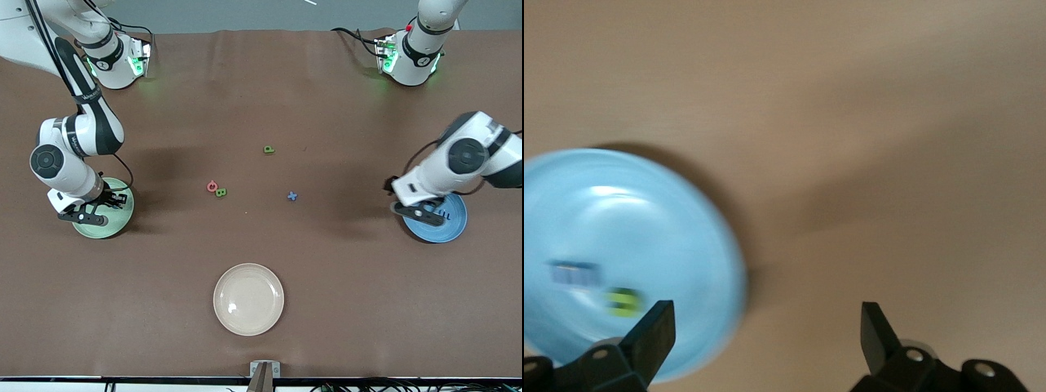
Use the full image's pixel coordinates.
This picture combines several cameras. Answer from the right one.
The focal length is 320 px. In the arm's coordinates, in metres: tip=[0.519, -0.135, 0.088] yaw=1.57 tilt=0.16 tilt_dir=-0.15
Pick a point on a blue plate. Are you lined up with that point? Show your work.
Blue plate: pixel (629, 221)
Spot straight below the gripper: (777, 247)
Offset right in the picture: about -0.118 m
Offset up in the picture: about 0.024 m
Picture right, in the arm's axes = (cos(yaw), sin(yaw)) = (cos(1.57), sin(1.57)) = (0.001, 1.000)
Picture up, in the arm's axes = (-sin(yaw), cos(yaw)) = (-1.000, 0.001)
Move = offset right * picture right + offset up * picture up = -0.118 * (0.001, 1.000) + 0.024 * (-1.000, 0.001) = (-0.024, -0.118) m
Goal = tip + move = (0.519, -0.135) + (-0.024, -0.118) = (0.495, -0.253) m
Distance to move = sqrt((-0.024)^2 + (-0.118)^2) = 0.120 m
Lined up (within 0.02 m)? 0.120 >= 0.02, so no
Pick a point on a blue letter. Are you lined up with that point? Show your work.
Blue letter: pixel (575, 272)
Spot straight below the gripper: (777, 247)
Offset right in the picture: about -0.168 m
Offset up in the picture: about -0.018 m
Picture right, in the arm's axes = (cos(yaw), sin(yaw)) = (cos(1.57), sin(1.57)) = (0.001, 1.000)
Picture up, in the arm's axes = (-sin(yaw), cos(yaw)) = (-1.000, 0.001)
Move = offset right * picture right + offset up * picture up = -0.168 * (0.001, 1.000) + (-0.018) * (-1.000, 0.001) = (0.018, -0.168) m
Goal = tip + move = (0.519, -0.135) + (0.018, -0.168) = (0.537, -0.303) m
Distance to move = sqrt(0.018^2 + (-0.168)^2) = 0.169 m
Lined up (within 0.02 m)? 0.169 >= 0.02, so no
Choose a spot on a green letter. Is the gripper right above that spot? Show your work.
Green letter: pixel (622, 300)
Spot straight below the gripper: (777, 247)
Offset right in the picture: about -0.130 m
Offset up in the picture: about -0.043 m
Picture right, in the arm's axes = (cos(yaw), sin(yaw)) = (cos(1.57), sin(1.57)) = (0.001, 1.000)
Picture up, in the arm's axes = (-sin(yaw), cos(yaw)) = (-1.000, 0.001)
Move = offset right * picture right + offset up * picture up = -0.130 * (0.001, 1.000) + (-0.043) * (-1.000, 0.001) = (0.043, -0.130) m
Goal = tip + move = (0.519, -0.135) + (0.043, -0.130) = (0.562, -0.265) m
Distance to move = sqrt(0.043^2 + (-0.130)^2) = 0.137 m
Lined up (within 0.02 m)? 0.137 >= 0.02, so no
